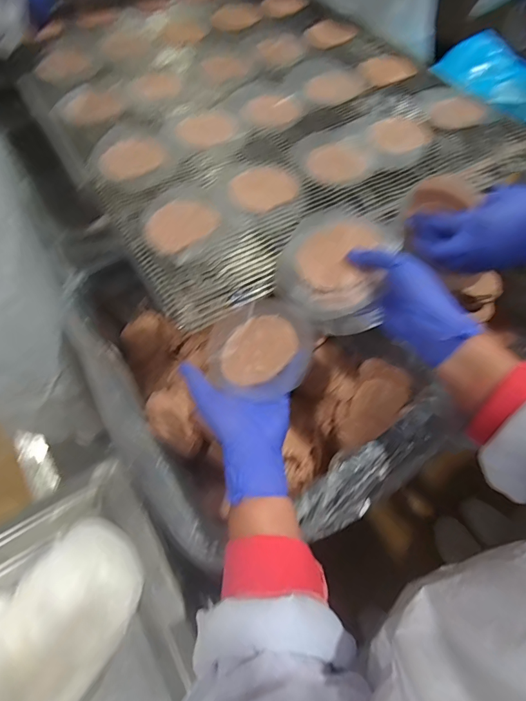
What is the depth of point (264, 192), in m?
0.512
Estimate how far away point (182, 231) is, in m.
0.475
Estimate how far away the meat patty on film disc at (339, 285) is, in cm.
42.4
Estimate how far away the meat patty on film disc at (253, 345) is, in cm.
42.5
